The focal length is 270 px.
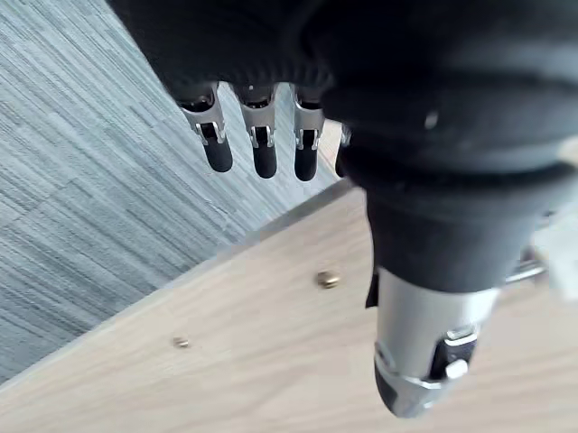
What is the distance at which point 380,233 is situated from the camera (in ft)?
0.18

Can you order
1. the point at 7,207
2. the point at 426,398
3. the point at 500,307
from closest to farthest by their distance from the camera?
the point at 426,398 < the point at 500,307 < the point at 7,207

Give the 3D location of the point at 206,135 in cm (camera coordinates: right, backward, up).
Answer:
(-5.5, -16.4, 5.3)

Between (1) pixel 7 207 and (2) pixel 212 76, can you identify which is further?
(1) pixel 7 207

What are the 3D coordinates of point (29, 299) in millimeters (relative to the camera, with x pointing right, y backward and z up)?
(-580, -588, -164)

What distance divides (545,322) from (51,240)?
0.90m

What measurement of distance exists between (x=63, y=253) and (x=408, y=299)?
2.859 feet

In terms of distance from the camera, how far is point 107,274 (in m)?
0.74

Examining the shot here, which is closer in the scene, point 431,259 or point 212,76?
point 431,259

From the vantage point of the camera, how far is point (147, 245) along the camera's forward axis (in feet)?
2.87

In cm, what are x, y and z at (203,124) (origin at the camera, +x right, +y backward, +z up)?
(-5.1, -14.9, 5.4)

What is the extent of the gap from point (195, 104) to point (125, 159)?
3.353ft

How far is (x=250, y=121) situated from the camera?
173 mm

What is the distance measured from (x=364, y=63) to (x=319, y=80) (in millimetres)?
17

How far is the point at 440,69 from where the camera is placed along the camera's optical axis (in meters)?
0.04

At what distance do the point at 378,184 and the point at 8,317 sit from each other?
31.71 inches

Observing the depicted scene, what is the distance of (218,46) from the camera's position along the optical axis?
63 millimetres

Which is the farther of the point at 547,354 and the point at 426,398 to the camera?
the point at 547,354

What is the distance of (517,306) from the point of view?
3.58 inches

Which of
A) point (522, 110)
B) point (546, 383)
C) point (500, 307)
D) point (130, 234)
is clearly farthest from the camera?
point (130, 234)

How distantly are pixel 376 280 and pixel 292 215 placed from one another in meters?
0.03

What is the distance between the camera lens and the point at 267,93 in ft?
0.48

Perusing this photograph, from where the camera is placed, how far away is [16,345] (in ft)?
1.77
